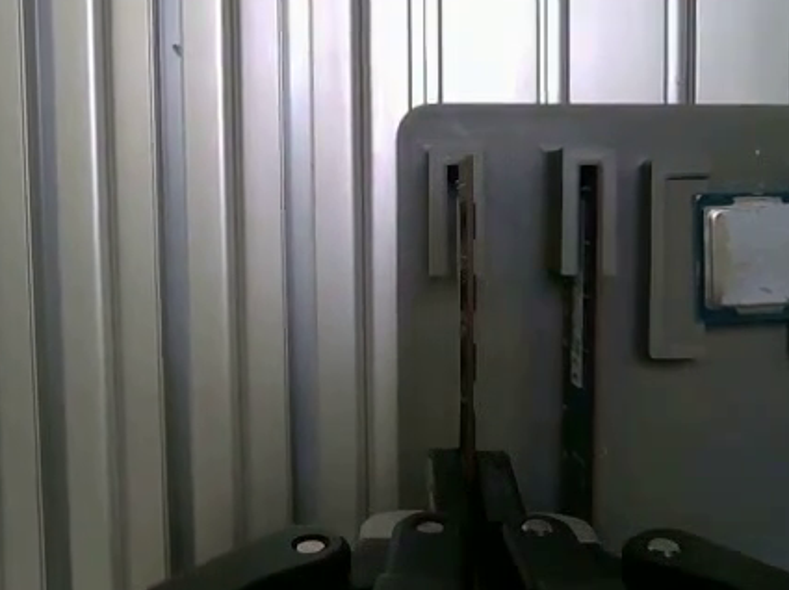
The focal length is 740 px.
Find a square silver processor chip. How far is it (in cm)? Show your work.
Position in the image: (758, 238)
Edges: (759, 197), (759, 314)
Apparent size = 314 - 197 = 117 px
Actual size ≈ 3.4 cm
Depth = focal length × actual size / apparent size = 740 × 3.4 / 117 = 21.5 cm
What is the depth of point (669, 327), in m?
0.213
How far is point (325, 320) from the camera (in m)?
0.227
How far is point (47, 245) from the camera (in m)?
0.227
